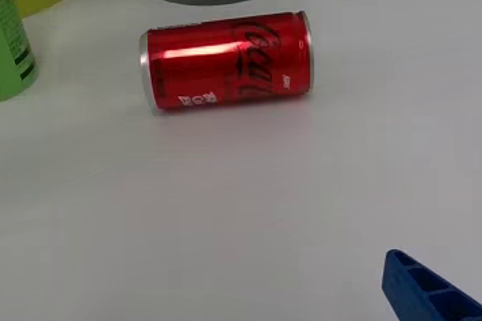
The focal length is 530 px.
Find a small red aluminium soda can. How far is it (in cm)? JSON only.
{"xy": [237, 60], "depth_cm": 32.1}
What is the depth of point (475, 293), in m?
0.223
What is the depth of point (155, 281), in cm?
24.9
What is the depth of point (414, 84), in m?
0.345
